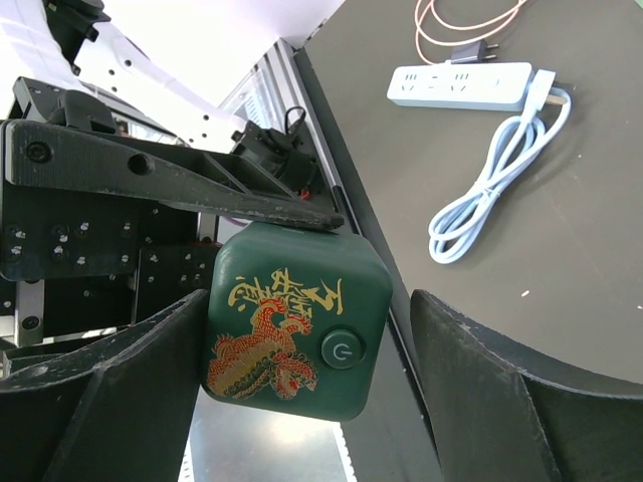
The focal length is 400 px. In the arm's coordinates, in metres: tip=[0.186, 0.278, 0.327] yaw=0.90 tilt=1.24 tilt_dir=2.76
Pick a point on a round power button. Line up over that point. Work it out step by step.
Round power button: at (342, 349)
Going straight down, the gripper lands at: (520, 329)
Gap right in the image ≈ 0.023 m (measured parallel to the ground, though from here the point appears left of the landing spot)
Gap up in the image ≈ -0.020 m
Image right, in the arm's axes = (cos(yaw), sin(yaw)) = (cos(0.90), sin(0.90)) = (0.622, 0.783)
Image up, in the arm's axes = (-sin(yaw), cos(yaw)) = (-0.783, 0.622)
Move = gap right × image right + gap up × image up = 0.023 × (0.622, 0.783) + (-0.020) × (-0.783, 0.622) = (0.030, 0.006) m
New position = tip + move = (0.186, 0.278) + (0.030, 0.006) = (0.216, 0.284) m
Distance to move = √(0.030² + 0.006²) = 0.031 m
Lined up before the move (within 0.02 m)? 0.031 ≥ 0.02, so no
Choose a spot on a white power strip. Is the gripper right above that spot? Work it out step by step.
White power strip: at (461, 85)
Going straight down, the gripper lands at: (520, 329)
Gap right in the image ≈ -0.022 m
Gap up in the image ≈ 0.271 m
Image right, in the arm's axes = (cos(yaw), sin(yaw)) = (cos(0.90), sin(0.90)) = (0.622, 0.783)
Image up, in the arm's axes = (-sin(yaw), cos(yaw)) = (-0.783, 0.622)
Move = gap right × image right + gap up × image up = -0.022 × (0.622, 0.783) + 0.271 × (-0.783, 0.622) = (-0.226, 0.151) m
New position = tip + move = (0.186, 0.278) + (-0.226, 0.151) = (-0.040, 0.429) m
Distance to move = √((-0.226)² + 0.151²) = 0.272 m
Lined up (within 0.02 m)? 0.272 ≥ 0.02, so no
